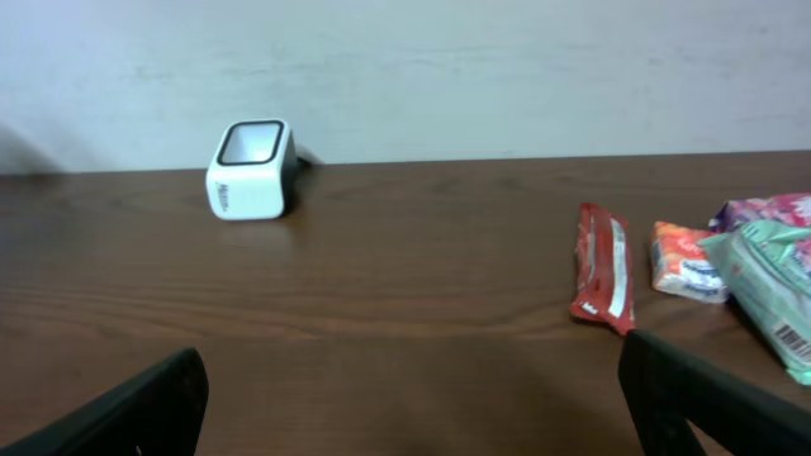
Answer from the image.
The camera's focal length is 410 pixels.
| the green packet at pixel (758, 255) side relative to gripper (left/right) | right |
| the red packet at pixel (603, 302) left/right from fingers | right 15.3 cm |
| axial distance tip to the green packet at pixel (758, 255) | 18.3 cm |
| the red packet at pixel (603, 302) forward offset from the gripper tips along the gripper's pointing direction | 19.0 cm |
